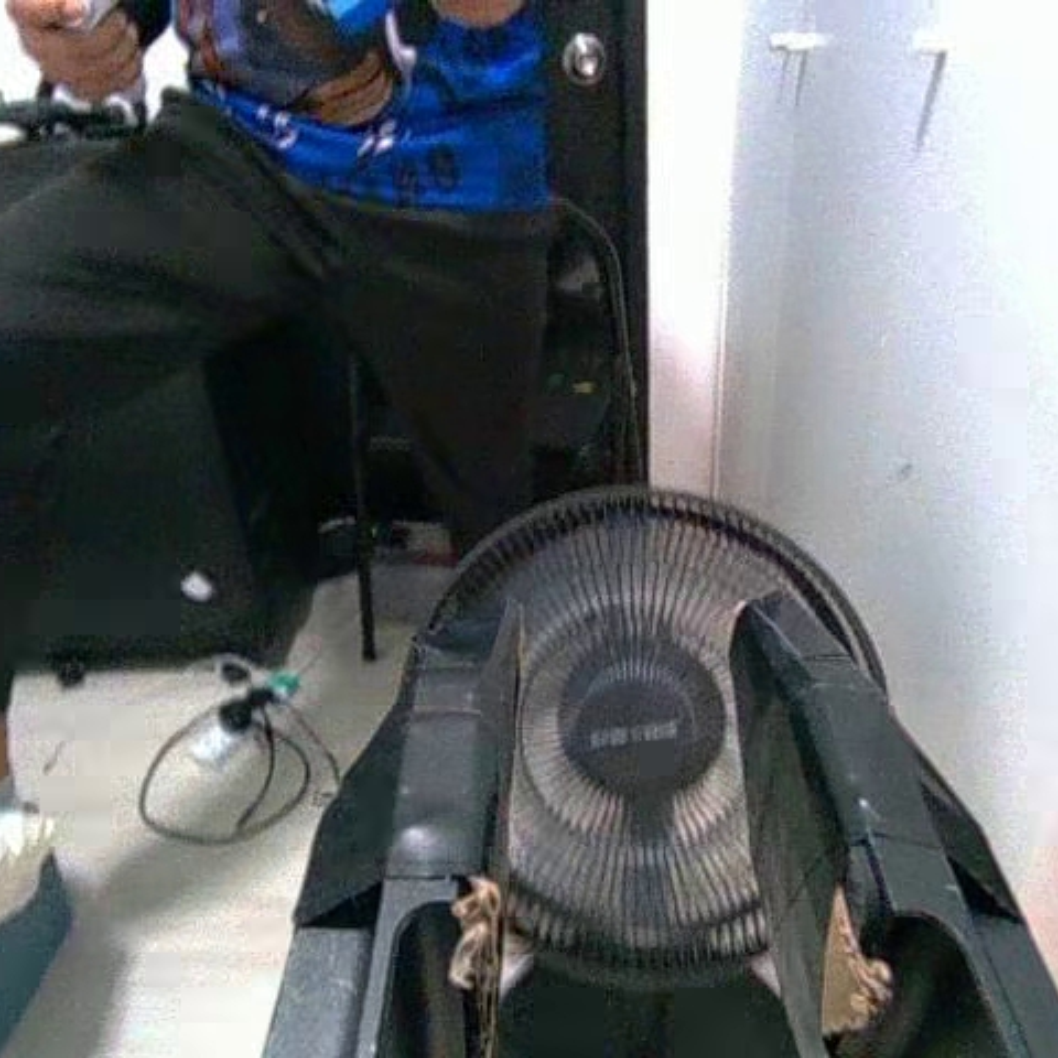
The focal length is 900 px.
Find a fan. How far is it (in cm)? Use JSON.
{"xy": [633, 887], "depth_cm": 63.4}
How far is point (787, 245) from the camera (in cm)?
104.2
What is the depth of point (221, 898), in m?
1.06
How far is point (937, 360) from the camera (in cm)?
65.4
